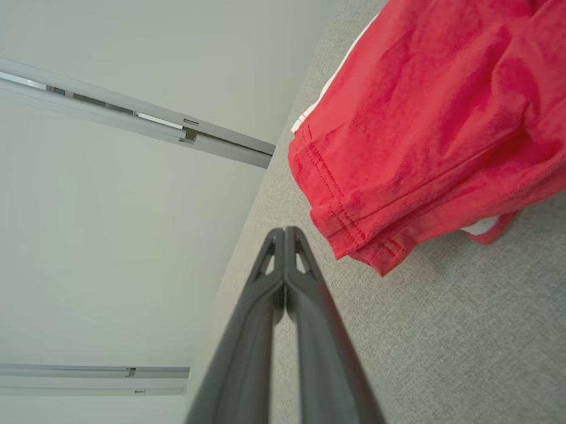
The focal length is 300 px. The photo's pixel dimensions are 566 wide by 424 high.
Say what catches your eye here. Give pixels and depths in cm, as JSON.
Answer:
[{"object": "red garment", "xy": [448, 123], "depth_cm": 11.7}]

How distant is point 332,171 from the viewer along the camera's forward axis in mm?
166

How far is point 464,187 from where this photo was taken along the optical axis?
0.398 feet

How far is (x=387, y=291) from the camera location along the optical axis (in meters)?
0.205

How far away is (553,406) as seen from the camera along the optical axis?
0.126 m

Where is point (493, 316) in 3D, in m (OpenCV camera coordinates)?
(0.106, 0.053, 0.150)

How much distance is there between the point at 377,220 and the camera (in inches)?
5.40

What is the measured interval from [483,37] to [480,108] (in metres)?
0.032

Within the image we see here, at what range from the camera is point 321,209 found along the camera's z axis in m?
0.148

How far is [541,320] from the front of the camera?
0.133m

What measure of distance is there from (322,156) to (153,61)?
58.8 cm

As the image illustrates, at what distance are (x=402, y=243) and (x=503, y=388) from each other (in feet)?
0.283

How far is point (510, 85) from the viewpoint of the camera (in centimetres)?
10.5

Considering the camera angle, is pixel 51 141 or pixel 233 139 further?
pixel 233 139

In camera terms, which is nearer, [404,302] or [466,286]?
[466,286]

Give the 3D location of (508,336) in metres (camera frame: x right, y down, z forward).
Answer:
(0.110, 0.061, 0.143)

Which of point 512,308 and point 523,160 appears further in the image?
point 512,308

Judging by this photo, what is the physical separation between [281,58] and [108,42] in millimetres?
356
